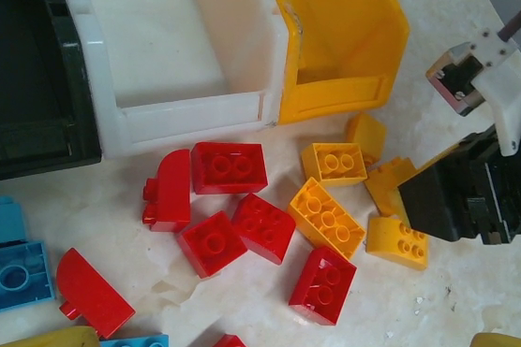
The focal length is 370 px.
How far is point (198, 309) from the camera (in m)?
0.242
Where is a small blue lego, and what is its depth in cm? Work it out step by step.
Location: (20, 281)
Opposite edges: (9, 246), (21, 305)
Size in the image = √((21 − 9)² + (305 − 246)²) = 60 px
True size ≈ 3.0 cm
Depth = focal length × true size / size in the image = 370 × 3.0 / 60 = 18.5 cm
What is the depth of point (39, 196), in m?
0.216
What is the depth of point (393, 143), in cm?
36.7
